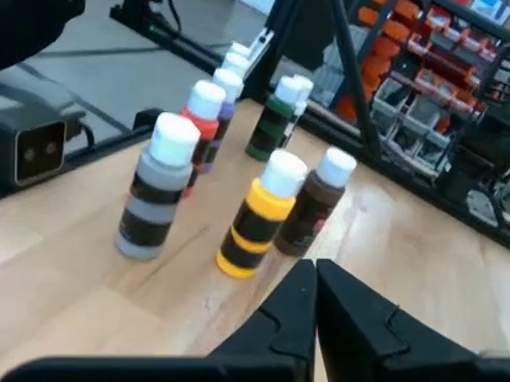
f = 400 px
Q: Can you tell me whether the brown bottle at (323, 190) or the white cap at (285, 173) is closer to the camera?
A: The white cap
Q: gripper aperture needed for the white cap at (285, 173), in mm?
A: 25 mm
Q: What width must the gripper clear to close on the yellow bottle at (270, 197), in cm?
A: 3 cm
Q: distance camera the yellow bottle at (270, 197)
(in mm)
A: 270 mm
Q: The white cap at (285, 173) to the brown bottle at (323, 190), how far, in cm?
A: 7 cm
